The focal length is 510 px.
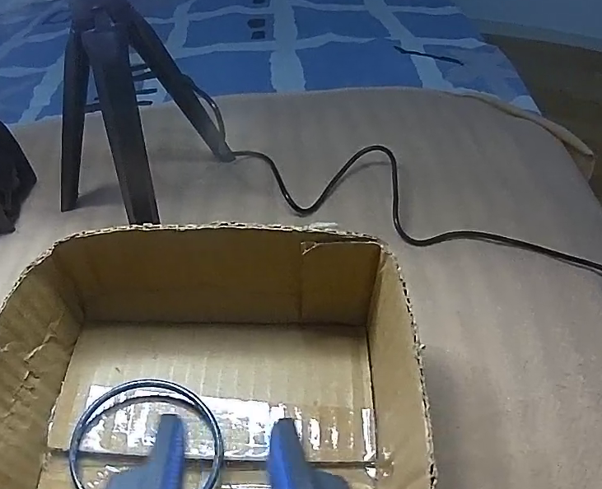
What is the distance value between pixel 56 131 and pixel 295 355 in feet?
1.087

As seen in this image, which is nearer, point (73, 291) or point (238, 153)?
point (73, 291)

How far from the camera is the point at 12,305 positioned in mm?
200

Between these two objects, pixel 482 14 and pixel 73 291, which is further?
pixel 482 14

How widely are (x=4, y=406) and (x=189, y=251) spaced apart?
112 mm

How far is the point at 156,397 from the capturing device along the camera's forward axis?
22.4cm

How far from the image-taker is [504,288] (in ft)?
0.930

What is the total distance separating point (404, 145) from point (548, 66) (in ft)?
4.128

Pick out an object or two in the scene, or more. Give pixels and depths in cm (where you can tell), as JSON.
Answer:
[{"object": "ring-light tripod", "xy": [101, 95]}, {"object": "black ring", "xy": [142, 383]}, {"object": "open cardboard box", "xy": [213, 231], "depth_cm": 22.6}]

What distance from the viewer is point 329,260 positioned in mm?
230

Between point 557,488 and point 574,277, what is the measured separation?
0.141 m

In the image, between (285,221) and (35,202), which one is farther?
(35,202)

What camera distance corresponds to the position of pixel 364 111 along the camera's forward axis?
1.401 feet

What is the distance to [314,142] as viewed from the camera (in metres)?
0.391

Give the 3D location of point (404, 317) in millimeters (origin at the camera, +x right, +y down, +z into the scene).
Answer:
(41, 28, 194)

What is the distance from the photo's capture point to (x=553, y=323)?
0.870 feet

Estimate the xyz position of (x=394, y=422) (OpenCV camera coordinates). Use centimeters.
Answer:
(3.9, 6.9, 19.0)

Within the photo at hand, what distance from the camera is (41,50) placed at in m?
0.647
